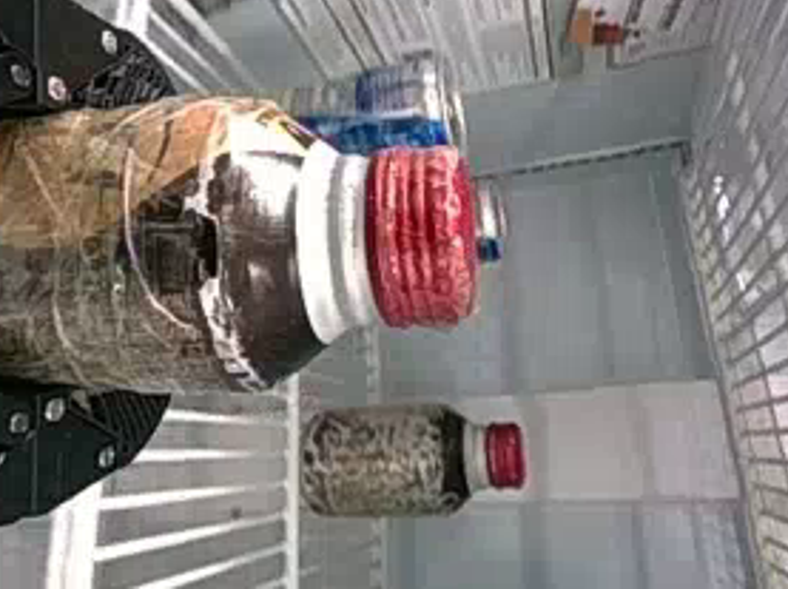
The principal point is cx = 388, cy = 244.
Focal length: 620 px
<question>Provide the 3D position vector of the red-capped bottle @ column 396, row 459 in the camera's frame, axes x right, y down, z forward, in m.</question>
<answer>(0.005, 0.122, 0.350)</answer>
